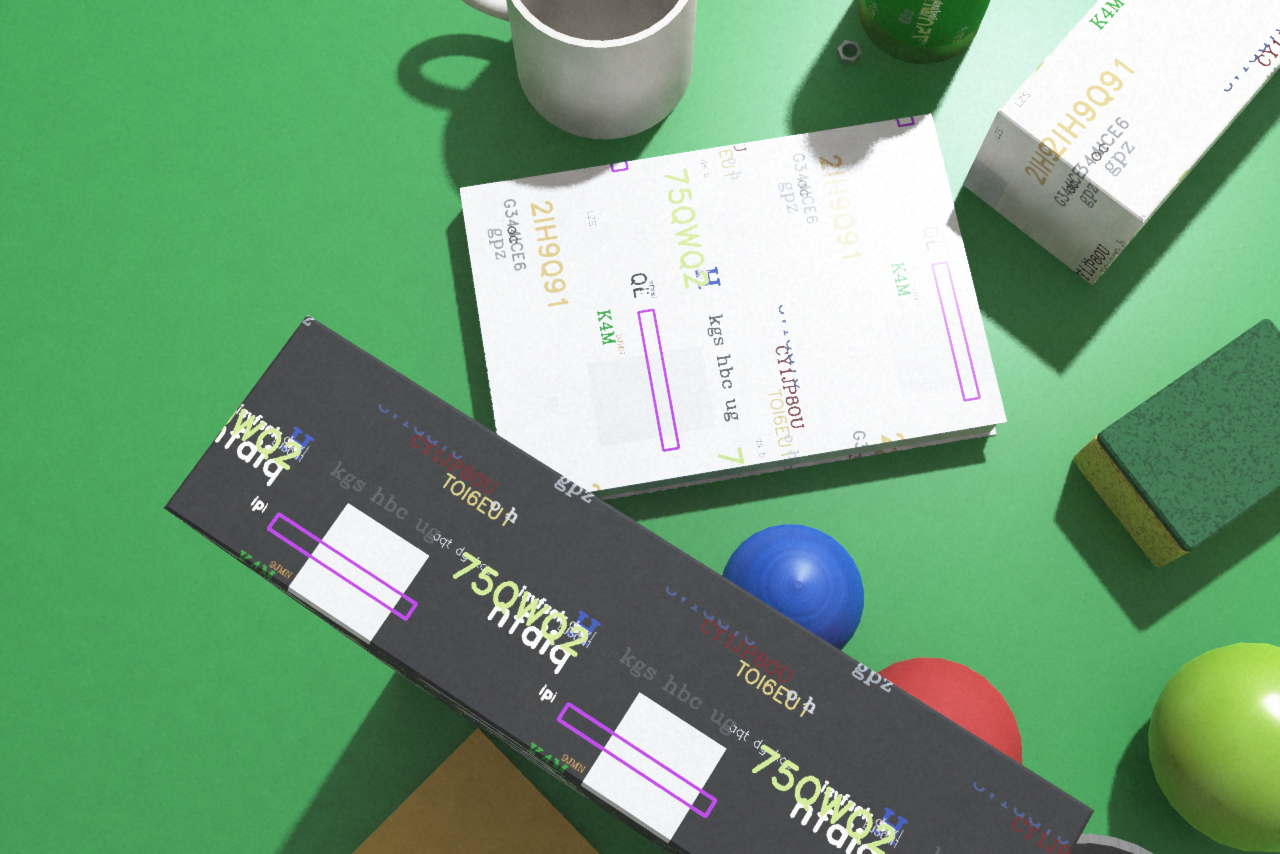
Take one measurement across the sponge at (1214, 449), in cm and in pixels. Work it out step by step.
Actual span ~ 5.7 cm
Edge pixels: (1168, 385), (1254, 505)
Span in pixels = sqrt((1254 - 1168)**2 + (505 - 385)**2) = 148 px
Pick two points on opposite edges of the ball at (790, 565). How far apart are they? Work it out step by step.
Actual span ~ 5.2 cm
Edge pixels: (747, 538), (862, 610)
Span in pixels = sqrt((862 - 747)**2 + (610 - 538)**2) = 136 px
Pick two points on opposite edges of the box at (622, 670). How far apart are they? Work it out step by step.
Actual span ~ 5.2 cm
Edge pixels: (556, 777), (694, 558)
Span in pixels = sqrt((694 - 556)**2 + (777 - 558)**2) = 259 px
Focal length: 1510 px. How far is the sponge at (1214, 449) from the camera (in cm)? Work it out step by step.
Distance from the camera = focal length * actual span / span in pixels = 1510 * 5.7 / 148 = 58.2 cm
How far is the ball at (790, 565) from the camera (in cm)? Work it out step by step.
Distance from the camera = focal length * actual span / span in pixels = 1510 * 5.2 / 136 = 57.7 cm
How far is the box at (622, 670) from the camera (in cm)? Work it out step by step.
Distance from the camera = focal length * actual span / span in pixels = 1510 * 5.2 / 259 = 30.3 cm
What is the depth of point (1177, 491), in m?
0.592
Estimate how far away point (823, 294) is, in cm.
63.6
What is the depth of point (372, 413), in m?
0.321
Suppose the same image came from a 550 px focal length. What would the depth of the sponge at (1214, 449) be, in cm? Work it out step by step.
Distance from the camera = focal length * actual span / span in pixels = 550 * 5.7 / 148 = 21.2 cm
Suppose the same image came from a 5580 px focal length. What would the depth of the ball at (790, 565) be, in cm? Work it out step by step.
Distance from the camera = focal length * actual span / span in pixels = 5580 * 5.2 / 136 = 213.4 cm
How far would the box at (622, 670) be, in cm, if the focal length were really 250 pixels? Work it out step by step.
Distance from the camera = focal length * actual span / span in pixels = 250 * 5.2 / 259 = 5.0 cm
